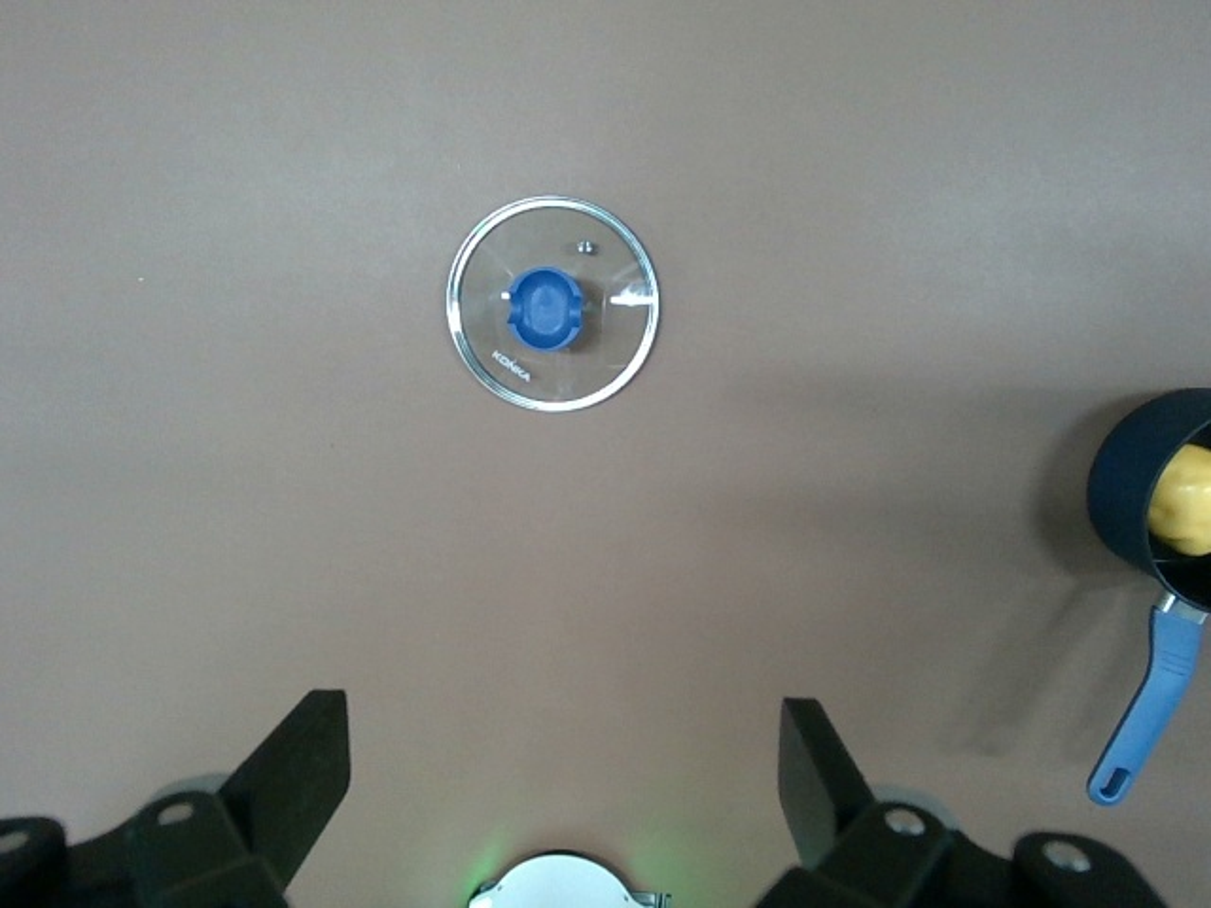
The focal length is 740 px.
Query: Give your best guess for how wide the lid @ (553, 294) is. Say it as you would aloud.
Result: seven inches
